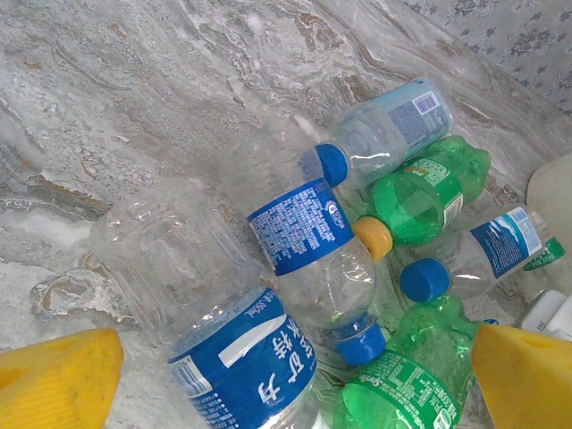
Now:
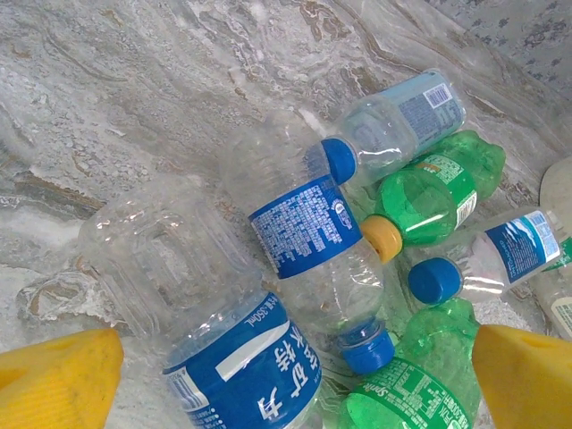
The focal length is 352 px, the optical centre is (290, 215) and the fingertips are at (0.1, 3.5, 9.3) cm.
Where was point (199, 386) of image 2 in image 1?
[203, 372]
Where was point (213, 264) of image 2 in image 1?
[215, 260]
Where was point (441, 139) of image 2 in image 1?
[429, 144]
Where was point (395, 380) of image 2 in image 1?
[389, 371]
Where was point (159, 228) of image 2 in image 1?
[165, 227]
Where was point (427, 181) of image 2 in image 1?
[416, 184]
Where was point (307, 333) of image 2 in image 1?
[303, 328]
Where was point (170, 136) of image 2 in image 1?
[172, 142]
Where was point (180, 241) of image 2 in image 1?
[184, 239]
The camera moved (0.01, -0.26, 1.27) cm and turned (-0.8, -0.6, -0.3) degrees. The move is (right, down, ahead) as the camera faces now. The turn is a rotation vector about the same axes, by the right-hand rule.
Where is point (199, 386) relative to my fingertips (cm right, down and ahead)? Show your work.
Same point in image 1: (203, 372)
Lens distortion: small
Corrected for the turn = (203, 372) rotated by (0.8, 0.6, 0.3) degrees = (207, 365)
Shift in y = 365 - 386 = -21 px
Pixels from centre = 365 - 215 = 150 px
Depth = (focal length × move down - pixels from centre × move ahead) / shift = (352 × (-0.26) - 150 × 1.27) / (-21) = (-91.52 - 190.5) / (-21) = -282.02 / (-21) = 13.4 cm
Right of the camera = (x - centre x) × depth / focal length = (199 - 290) × 13.4 / 352 = -3.5 cm
Down from the camera = (y - centre y) × depth / focal length = (386 - 215) × 13.4 / 352 = 6.5 cm
Offset = (right, down, depth) - fingertips = (-3.5, 6.5, 13.4) - (0.1, 3.5, 9.3) = (-3.6, 3.0, 4.1) cm
Is that point where the fingertips would close? no
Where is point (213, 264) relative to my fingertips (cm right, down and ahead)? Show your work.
Same point in image 1: (215, 260)
Lens distortion: small
Corrected for the turn = (215, 260) rotated by (0.8, 0.6, 0.3) degrees = (219, 255)
Shift in y = 255 - 264 = -9 px, too small to triangulate
Depth ≈ 15.2 cm
Right of the camera = (x - centre x) × depth / focal length = (213 - 290) × 15.2 / 352 = -3.3 cm
Down from the camera = (y - centre y) × depth / focal length = (264 - 215) × 15.2 / 352 = 2.1 cm
Offset = (right, down, depth) - fingertips = (-3.3, 2.1, 15.2) - (0.1, 3.5, 9.3) = (-3.4, -1.4, 5.9) cm
Is that point where the fingertips would close? no
